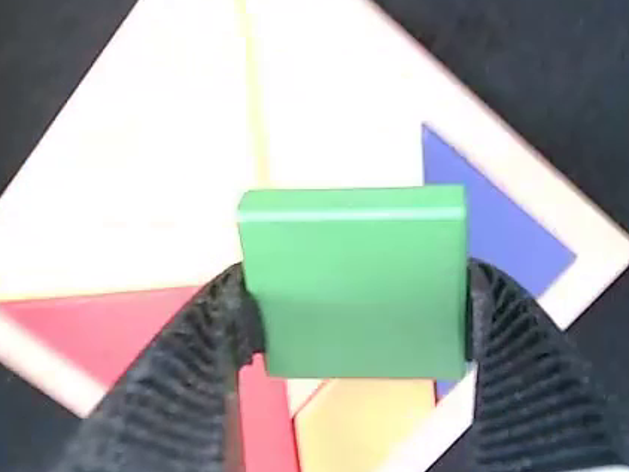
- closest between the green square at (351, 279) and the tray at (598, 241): the green square
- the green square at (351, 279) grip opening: 4 cm
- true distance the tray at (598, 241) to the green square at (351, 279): 7 cm
